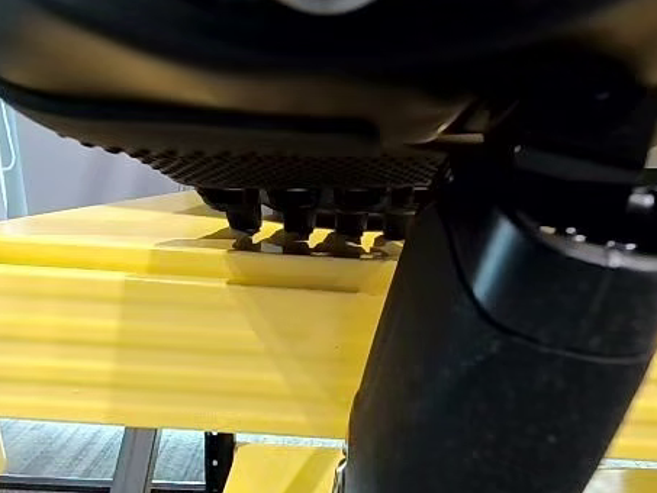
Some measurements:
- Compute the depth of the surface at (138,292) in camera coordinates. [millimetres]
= 126
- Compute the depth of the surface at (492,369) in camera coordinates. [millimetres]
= 60
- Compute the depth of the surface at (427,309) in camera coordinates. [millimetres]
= 66
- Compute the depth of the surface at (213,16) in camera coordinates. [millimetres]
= 49
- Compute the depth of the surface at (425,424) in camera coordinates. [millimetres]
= 67
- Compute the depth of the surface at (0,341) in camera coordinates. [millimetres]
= 135
